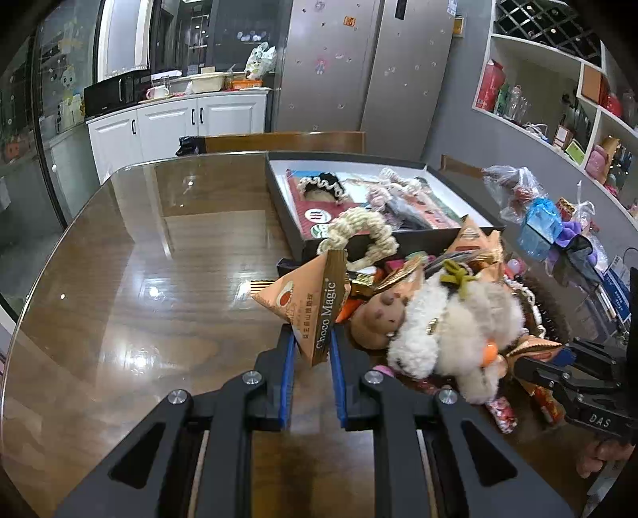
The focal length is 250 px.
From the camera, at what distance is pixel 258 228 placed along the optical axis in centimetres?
26.2

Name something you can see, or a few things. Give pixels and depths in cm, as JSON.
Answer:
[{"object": "black box", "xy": [285, 211], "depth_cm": 23.5}, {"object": "orange pyramid snack packet", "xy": [315, 307], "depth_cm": 10.3}]

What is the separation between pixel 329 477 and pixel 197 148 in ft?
1.908

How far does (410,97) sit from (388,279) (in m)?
1.360

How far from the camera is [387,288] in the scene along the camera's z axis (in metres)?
0.185

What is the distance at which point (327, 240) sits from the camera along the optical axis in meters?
0.183

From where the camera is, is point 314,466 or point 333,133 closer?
point 314,466

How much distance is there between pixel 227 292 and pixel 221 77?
170.0cm

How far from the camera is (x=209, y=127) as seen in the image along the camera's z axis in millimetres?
1301

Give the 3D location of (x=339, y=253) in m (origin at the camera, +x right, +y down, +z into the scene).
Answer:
(0.011, -0.006, 0.103)

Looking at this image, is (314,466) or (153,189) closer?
(314,466)

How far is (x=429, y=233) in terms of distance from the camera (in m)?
0.226

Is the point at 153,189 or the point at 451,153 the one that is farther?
the point at 451,153

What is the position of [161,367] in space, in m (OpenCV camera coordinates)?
(-0.107, 0.071, 0.140)

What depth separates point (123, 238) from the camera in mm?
226

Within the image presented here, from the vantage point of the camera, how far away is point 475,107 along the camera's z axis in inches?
34.35

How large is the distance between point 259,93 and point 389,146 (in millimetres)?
865

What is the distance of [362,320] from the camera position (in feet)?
0.518
